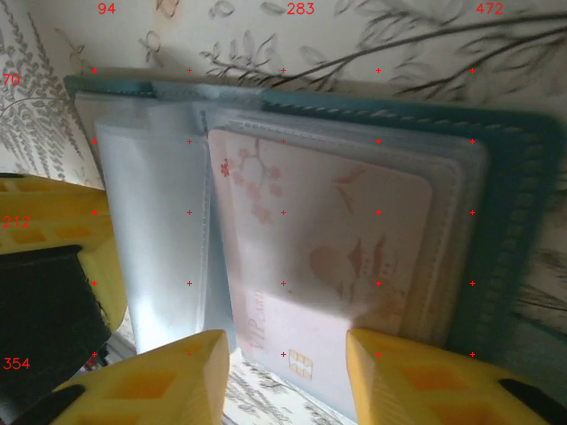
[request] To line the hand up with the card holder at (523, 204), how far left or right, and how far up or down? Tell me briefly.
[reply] The move is 0.040 meters to the right and 0.048 meters up.
